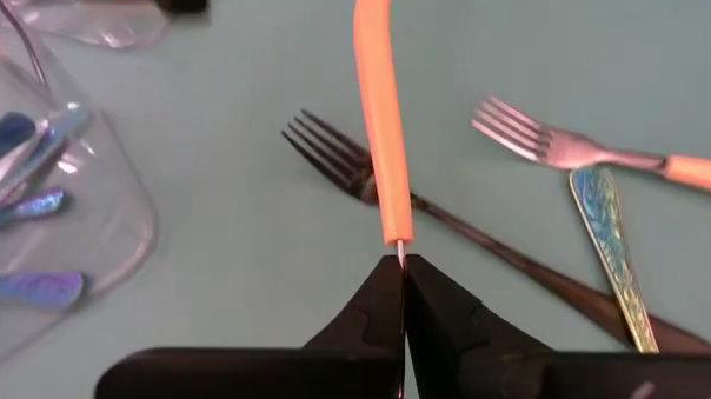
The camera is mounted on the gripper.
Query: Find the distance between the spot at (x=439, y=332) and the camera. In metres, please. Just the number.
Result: 0.068
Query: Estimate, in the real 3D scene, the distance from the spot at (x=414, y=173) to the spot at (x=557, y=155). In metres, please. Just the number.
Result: 0.071
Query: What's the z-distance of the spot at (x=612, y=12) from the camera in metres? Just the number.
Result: 0.230
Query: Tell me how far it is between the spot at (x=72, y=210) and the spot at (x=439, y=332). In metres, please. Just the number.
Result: 0.233
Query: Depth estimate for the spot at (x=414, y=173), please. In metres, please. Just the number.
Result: 0.197
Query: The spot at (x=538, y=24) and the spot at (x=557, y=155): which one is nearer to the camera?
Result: spot at (x=557, y=155)
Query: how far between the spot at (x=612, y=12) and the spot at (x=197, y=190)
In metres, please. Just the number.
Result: 0.270
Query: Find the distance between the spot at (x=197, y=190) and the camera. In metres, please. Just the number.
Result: 0.214
